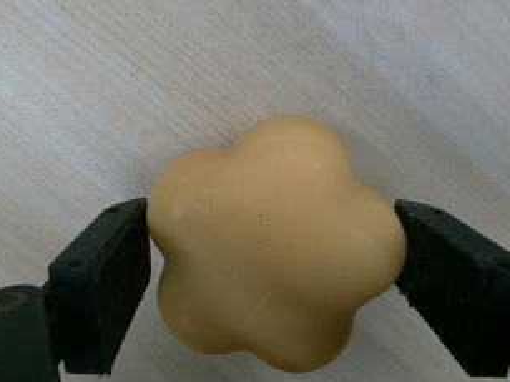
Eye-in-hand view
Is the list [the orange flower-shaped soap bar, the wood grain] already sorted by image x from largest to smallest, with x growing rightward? Yes
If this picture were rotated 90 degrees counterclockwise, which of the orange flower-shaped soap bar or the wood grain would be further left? The wood grain
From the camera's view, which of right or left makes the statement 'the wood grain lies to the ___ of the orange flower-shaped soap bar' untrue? Right
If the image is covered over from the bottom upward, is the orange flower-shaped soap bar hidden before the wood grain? Yes
